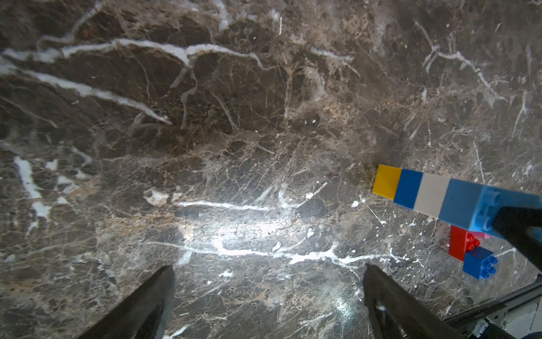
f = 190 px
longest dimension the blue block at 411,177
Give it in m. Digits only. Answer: 0.03
